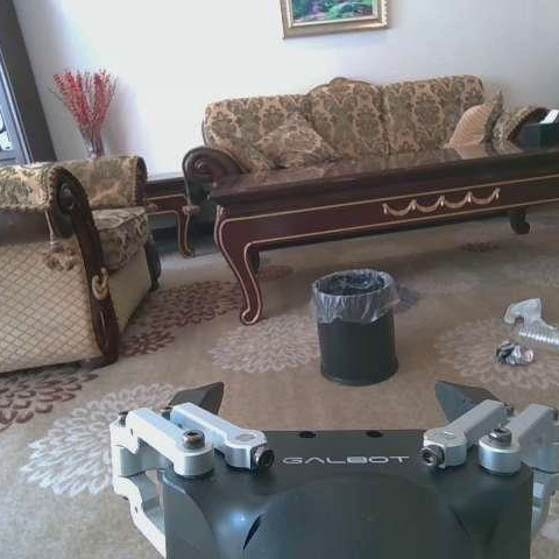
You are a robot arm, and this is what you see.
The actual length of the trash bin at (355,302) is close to 1 ft.
